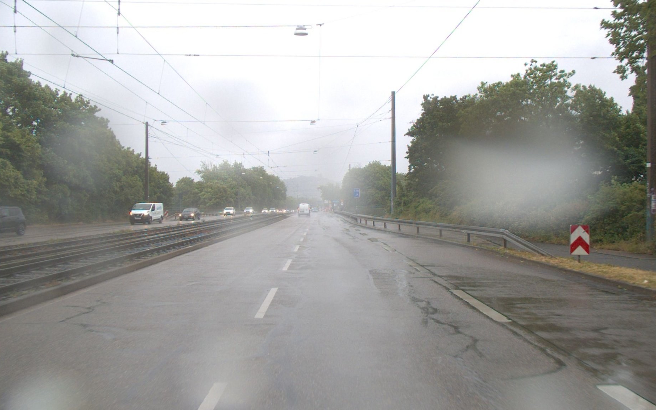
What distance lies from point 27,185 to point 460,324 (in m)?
44.5

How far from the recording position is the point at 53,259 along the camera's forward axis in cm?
1601

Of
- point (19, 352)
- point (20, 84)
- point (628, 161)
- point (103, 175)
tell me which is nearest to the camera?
point (19, 352)

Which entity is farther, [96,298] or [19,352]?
[96,298]

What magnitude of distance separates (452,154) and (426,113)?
27.1 feet

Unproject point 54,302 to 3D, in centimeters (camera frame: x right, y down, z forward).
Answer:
(-431, 146, 911)

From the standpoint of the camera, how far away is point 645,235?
61.8 ft

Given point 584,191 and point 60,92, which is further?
point 60,92

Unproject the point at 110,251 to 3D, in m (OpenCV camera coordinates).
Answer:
(-6.97, 1.42, 18.49)

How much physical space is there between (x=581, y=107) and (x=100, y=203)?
156 feet

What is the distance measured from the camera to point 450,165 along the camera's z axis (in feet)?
157

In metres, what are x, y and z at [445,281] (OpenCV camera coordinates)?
(2.57, 1.58, 12.44)

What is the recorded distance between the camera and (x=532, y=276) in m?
15.4

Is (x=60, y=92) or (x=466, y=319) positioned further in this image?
(x=60, y=92)

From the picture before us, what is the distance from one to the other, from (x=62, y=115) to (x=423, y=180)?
3438cm

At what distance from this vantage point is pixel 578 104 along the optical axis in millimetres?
34801

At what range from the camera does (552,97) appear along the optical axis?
36745 millimetres

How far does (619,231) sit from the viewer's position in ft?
68.0

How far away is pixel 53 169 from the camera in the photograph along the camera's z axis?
2131 inches

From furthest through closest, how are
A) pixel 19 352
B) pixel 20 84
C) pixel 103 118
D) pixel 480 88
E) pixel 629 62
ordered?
1. pixel 103 118
2. pixel 20 84
3. pixel 480 88
4. pixel 629 62
5. pixel 19 352

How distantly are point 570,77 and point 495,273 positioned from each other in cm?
2372

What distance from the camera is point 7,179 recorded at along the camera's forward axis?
140ft

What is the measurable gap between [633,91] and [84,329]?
1436 centimetres
